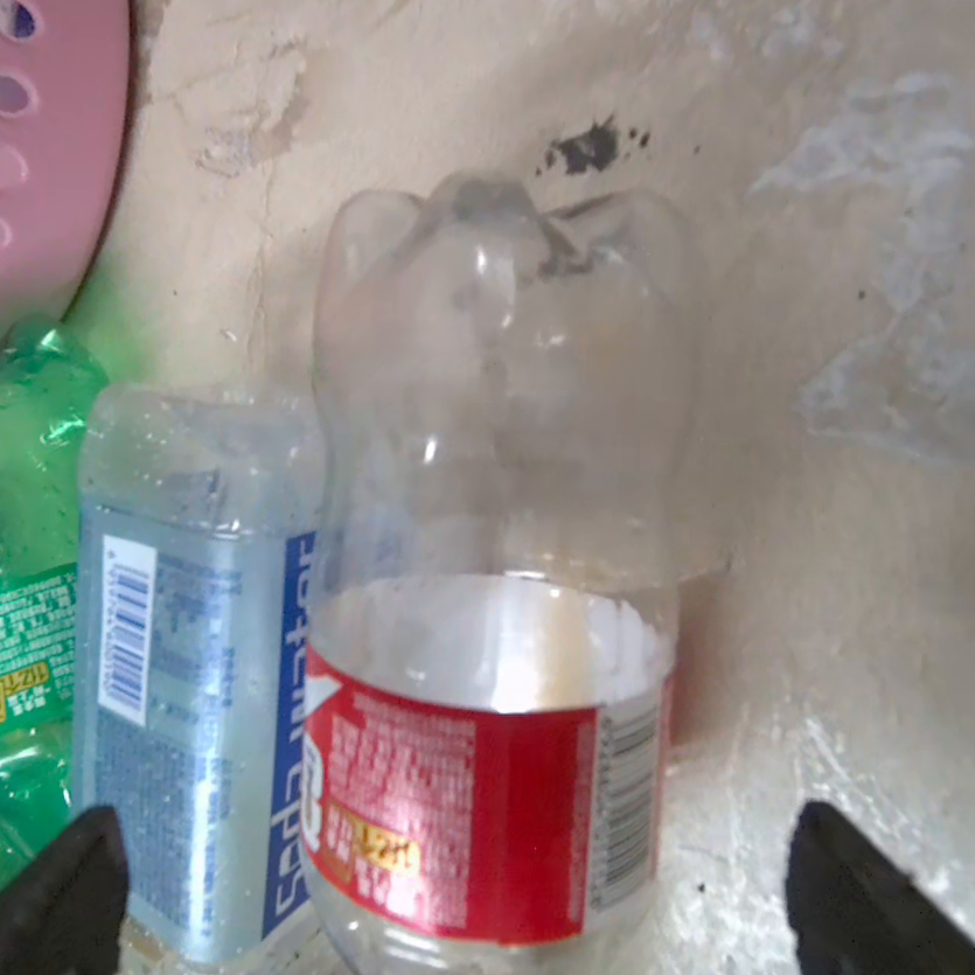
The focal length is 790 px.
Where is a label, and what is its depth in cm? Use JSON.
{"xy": [480, 820], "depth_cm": 10.7}
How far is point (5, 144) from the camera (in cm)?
20.6
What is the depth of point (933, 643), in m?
0.125
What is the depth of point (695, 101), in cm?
14.5
